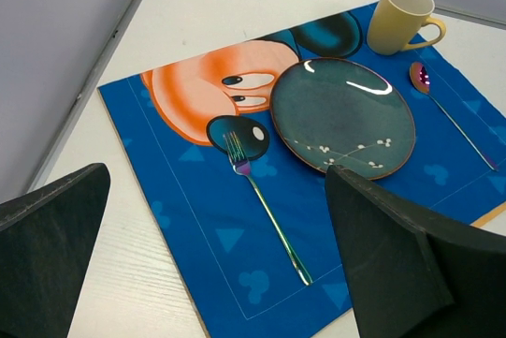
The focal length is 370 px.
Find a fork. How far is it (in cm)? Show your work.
Location: (241, 167)
Opposite edges: (225, 133), (304, 284)
Size in the image = √((304 − 225)² + (284 − 133)²) = 170 px
True size ≈ 21.4 cm
Depth = focal length × true size / size in the image = 370 × 21.4 / 170 = 46.6 cm
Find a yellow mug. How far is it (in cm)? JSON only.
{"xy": [404, 9], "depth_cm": 60.0}
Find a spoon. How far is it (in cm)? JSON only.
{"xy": [418, 75], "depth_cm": 60.7}
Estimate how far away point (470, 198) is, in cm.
49.9
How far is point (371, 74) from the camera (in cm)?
57.3
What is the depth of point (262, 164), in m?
0.491
